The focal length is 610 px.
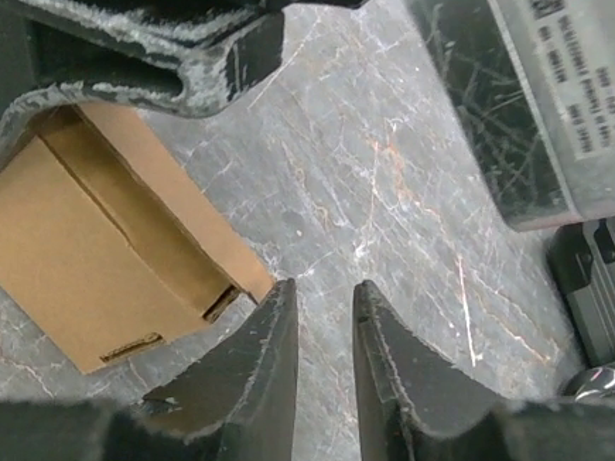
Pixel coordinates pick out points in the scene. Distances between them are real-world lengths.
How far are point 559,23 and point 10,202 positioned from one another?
0.150 metres

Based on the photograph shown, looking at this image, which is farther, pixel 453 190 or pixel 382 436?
pixel 453 190

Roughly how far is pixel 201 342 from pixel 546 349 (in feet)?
0.867

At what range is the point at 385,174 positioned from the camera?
14.21 inches

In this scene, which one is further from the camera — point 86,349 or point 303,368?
point 303,368

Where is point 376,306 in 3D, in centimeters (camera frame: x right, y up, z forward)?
(1.4, -1.5, 12.2)

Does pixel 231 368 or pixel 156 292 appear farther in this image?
pixel 156 292

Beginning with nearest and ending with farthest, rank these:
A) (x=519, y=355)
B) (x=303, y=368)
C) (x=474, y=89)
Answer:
(x=474, y=89) → (x=303, y=368) → (x=519, y=355)

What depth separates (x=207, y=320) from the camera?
6.17 inches

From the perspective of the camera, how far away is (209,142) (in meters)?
0.284

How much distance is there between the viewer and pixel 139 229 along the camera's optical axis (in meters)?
0.152

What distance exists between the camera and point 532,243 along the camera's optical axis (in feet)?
1.470

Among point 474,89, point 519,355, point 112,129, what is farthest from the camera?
point 519,355

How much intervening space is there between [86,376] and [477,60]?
0.187 m

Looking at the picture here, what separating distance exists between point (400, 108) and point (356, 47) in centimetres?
4.8

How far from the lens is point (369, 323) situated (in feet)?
0.369

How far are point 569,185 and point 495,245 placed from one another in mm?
359

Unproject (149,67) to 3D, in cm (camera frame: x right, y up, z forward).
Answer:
(-2.3, 2.3, 8.8)

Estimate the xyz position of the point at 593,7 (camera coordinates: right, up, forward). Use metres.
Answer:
(0.028, 0.022, 0.059)

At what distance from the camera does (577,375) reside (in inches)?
15.55

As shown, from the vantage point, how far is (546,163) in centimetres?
6.9

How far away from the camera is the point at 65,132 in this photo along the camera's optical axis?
148 mm

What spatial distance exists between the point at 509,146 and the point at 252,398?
4.5 cm
